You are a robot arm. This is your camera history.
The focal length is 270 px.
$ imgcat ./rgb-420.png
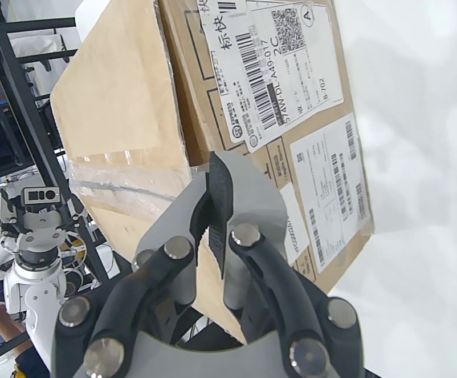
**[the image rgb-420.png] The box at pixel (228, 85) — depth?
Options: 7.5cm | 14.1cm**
14.1cm

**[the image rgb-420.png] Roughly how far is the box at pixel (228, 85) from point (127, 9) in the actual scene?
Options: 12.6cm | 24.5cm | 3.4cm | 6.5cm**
6.5cm

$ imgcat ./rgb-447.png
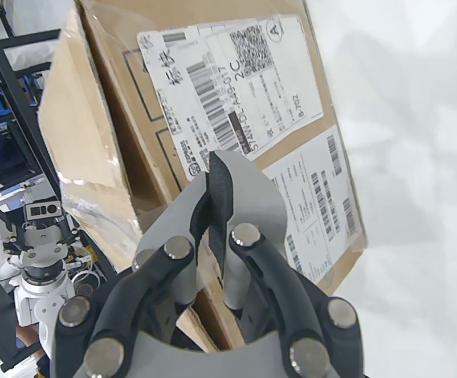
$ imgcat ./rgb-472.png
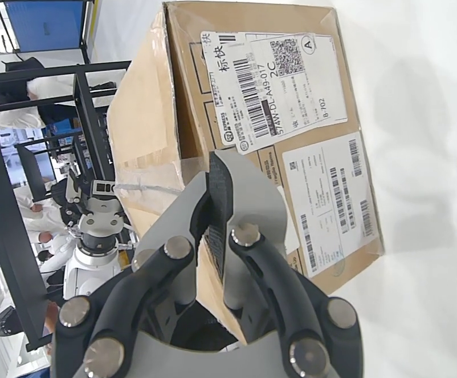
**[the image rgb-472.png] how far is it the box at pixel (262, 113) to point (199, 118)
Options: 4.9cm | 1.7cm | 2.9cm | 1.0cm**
4.9cm

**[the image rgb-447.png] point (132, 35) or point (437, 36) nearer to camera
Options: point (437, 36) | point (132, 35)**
point (132, 35)

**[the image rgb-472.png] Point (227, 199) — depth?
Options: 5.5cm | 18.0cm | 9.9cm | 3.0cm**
9.9cm

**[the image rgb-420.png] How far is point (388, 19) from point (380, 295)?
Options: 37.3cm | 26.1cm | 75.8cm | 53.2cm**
26.1cm

